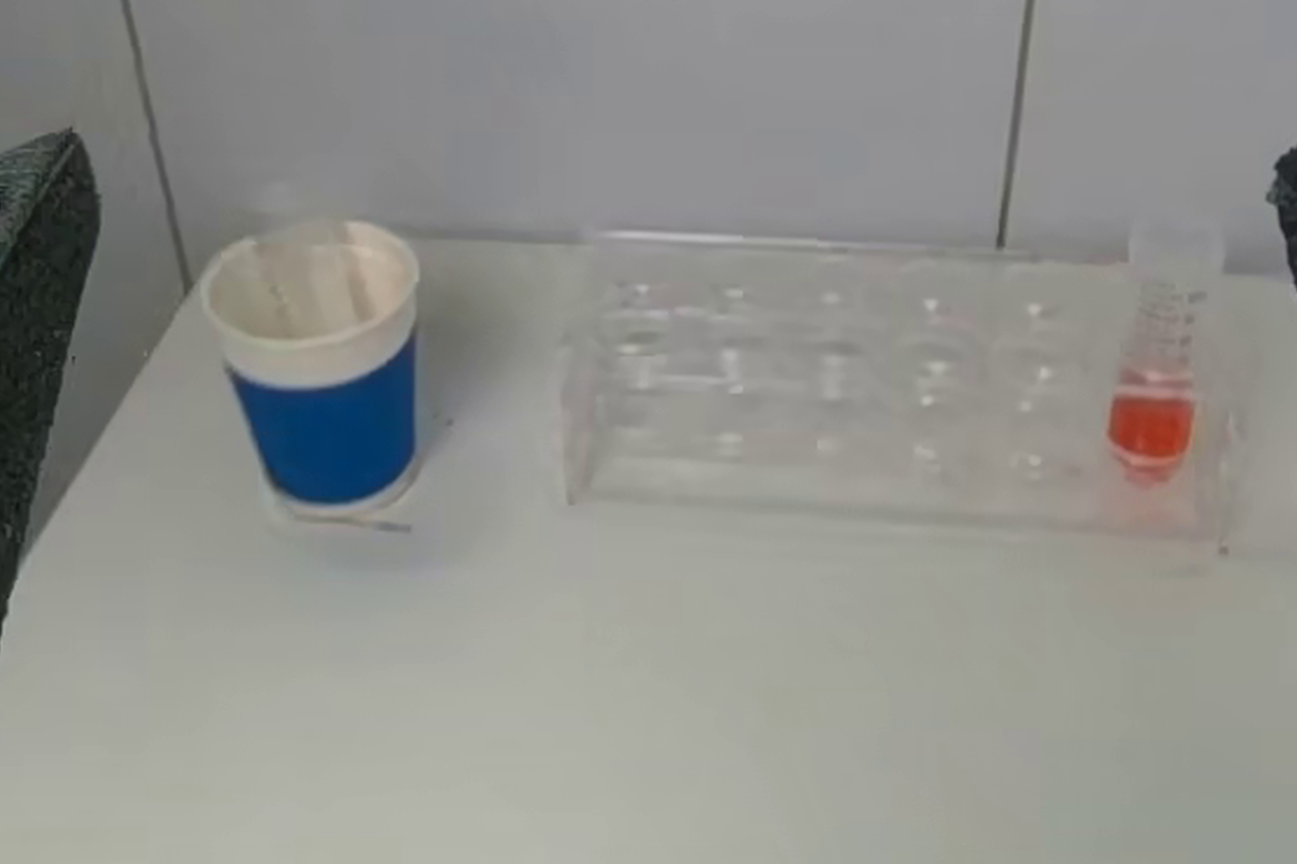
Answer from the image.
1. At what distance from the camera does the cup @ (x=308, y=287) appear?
22.6 inches
